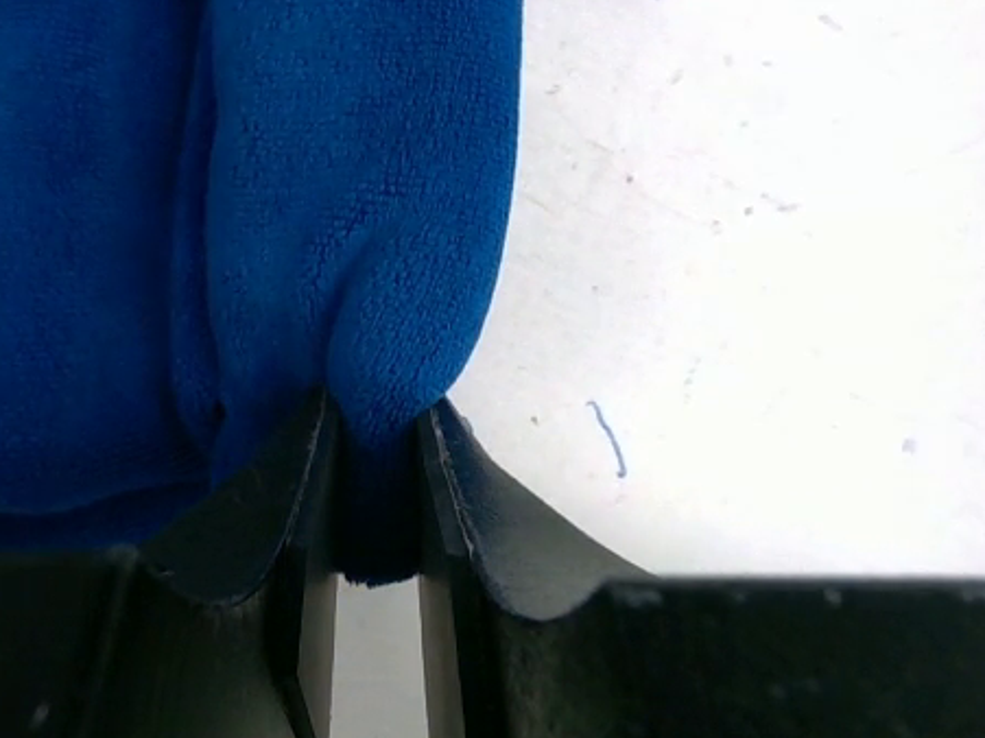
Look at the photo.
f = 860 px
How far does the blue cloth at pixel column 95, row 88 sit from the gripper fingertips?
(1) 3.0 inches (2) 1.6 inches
1

